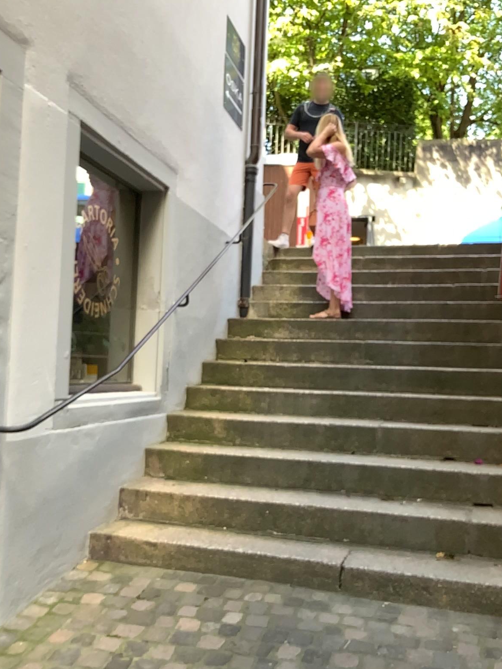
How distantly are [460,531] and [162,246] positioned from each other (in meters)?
2.47

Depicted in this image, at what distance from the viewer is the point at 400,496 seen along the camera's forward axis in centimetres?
351

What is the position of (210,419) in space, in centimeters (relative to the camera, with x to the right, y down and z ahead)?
(-25, 53, 429)

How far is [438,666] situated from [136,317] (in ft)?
8.90

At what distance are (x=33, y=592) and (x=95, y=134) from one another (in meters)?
2.11

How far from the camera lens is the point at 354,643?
99.2 inches

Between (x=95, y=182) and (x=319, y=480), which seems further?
(x=95, y=182)

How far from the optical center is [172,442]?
161 inches

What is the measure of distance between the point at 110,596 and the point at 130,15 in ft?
9.37

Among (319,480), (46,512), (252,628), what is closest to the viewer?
(252,628)

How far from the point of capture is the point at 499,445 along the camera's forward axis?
372cm

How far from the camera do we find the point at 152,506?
359 cm

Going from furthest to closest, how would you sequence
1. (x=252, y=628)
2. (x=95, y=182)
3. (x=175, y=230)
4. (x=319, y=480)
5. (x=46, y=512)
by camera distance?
(x=175, y=230) → (x=95, y=182) → (x=319, y=480) → (x=46, y=512) → (x=252, y=628)

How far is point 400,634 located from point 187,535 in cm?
116

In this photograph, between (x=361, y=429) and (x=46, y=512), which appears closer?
(x=46, y=512)

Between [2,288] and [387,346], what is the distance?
298 cm

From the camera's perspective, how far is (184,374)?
472 cm

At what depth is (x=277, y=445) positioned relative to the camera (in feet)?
13.0

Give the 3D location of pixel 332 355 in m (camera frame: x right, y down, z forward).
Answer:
(0.58, 0.15, 4.88)

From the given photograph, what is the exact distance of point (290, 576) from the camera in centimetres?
307

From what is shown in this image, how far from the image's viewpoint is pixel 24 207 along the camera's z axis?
9.04 ft

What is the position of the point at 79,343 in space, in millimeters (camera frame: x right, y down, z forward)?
(-1031, 51, 4181)
